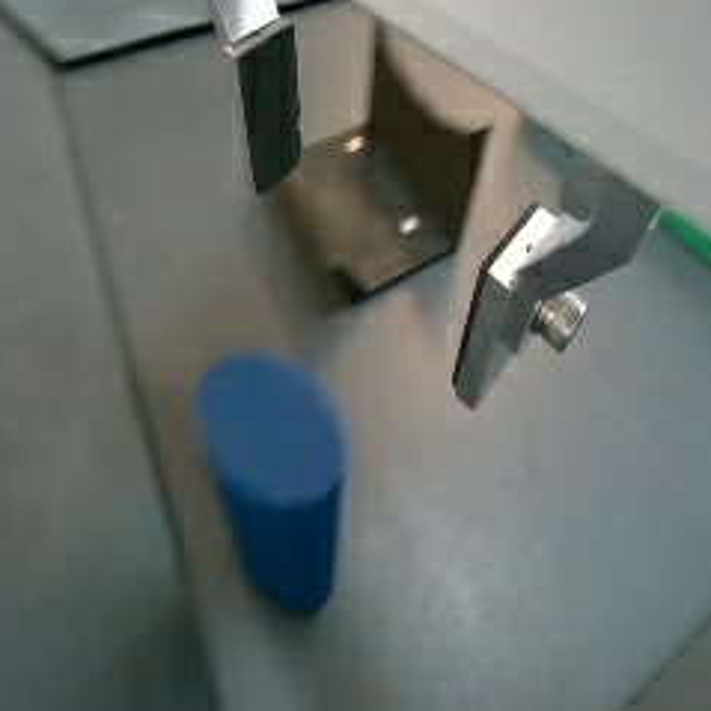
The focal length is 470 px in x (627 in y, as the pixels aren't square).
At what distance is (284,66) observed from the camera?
0.463 ft

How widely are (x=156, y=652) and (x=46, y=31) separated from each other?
1.348 feet

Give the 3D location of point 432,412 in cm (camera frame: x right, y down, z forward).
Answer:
(4.5, 2.4, 27.0)

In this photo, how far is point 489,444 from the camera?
0.263 metres

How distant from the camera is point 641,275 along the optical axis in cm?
33.2

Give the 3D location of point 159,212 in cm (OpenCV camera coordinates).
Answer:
(-14.1, -7.7, 32.7)

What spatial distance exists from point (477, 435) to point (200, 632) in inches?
6.37

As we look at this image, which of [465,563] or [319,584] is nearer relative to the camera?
[319,584]

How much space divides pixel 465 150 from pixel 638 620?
8.31 inches

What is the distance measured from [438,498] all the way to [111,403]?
175mm

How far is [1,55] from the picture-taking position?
346 millimetres

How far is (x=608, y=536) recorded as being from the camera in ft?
0.799

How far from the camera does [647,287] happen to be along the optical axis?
32.6 centimetres

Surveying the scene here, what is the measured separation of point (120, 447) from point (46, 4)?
0.345 meters

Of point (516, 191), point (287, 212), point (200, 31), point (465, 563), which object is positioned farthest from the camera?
point (200, 31)

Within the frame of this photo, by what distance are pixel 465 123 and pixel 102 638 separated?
376 millimetres

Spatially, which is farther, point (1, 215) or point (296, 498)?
point (1, 215)

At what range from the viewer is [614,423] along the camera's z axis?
27.4 centimetres

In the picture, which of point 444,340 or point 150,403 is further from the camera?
point 444,340

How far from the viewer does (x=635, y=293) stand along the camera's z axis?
323mm

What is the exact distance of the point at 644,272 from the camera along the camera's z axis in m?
0.333

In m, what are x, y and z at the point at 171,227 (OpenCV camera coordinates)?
(-0.130, -0.068, 0.322)

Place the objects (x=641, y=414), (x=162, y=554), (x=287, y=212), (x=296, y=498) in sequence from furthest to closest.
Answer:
(x=287, y=212), (x=641, y=414), (x=162, y=554), (x=296, y=498)
